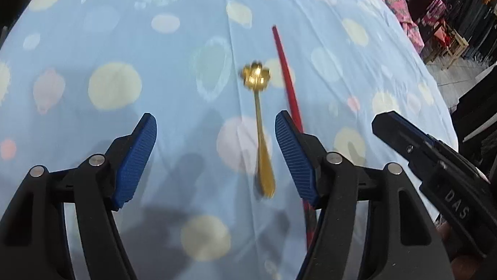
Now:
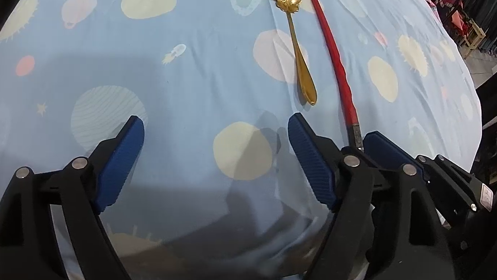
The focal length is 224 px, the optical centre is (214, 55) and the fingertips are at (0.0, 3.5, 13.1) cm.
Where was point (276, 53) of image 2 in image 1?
[239, 143]
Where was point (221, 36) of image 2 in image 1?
[186, 128]
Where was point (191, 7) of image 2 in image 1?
[156, 95]
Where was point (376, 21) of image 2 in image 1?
[350, 81]
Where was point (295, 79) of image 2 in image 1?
[256, 170]
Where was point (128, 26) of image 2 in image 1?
[95, 117]
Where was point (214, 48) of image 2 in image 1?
[178, 142]
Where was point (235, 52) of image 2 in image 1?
[198, 146]
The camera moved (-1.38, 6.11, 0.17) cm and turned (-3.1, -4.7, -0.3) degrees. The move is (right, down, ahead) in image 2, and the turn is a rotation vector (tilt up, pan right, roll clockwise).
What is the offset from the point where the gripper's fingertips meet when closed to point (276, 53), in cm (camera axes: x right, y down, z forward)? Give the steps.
In image 1: (239, 143)
Lens distortion: too large to triangulate
Depth by eye ~ 16.3 cm
Right of the camera ~ 4.7 cm
Down from the camera ~ -0.2 cm
Offset = (right, down, depth) - fingertips = (4.7, -0.2, 16.3) - (0.0, 3.5, 13.1) = (4.7, -3.7, 3.2) cm
Would closing now pinch that exact spot? no
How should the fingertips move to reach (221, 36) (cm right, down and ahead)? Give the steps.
In image 1: (186, 128)
Lens distortion: small
Without the rotation = (186, 128) rotated by (3.1, 4.7, 0.3) degrees = (204, 114)
Shift in y = 114 - 36 = 78 px
Pixels from centre = 114 - 55 = 59 px
Depth = (focal length * move down - pixels from centre * move ahead) / shift = (224 * 6.11 - 59 * 0.17) / 78 = (1368.64 - 10.03) / 78 = 1358.61 / 78 = 17.4 cm
Right of the camera = (x - centre x) * depth / focal length = (221 - 214) * 17.4 / 224 = 0.5 cm
Down from the camera = (y - centre y) * depth / focal length = (36 - 55) * 17.4 / 224 = -1.5 cm
Offset = (right, down, depth) - fingertips = (0.5, -1.5, 17.4) - (0.0, 3.5, 13.1) = (0.5, -5.0, 4.3) cm
Would closing now pinch that exact spot? no
